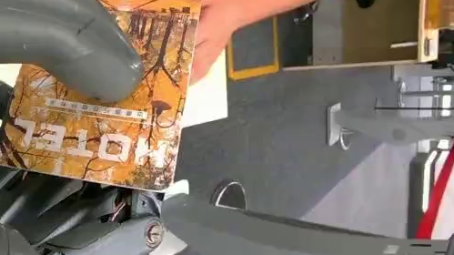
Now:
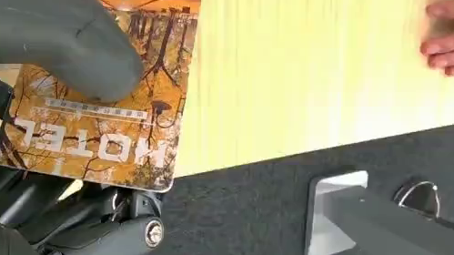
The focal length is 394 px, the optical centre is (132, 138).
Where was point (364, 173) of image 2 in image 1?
[187, 181]
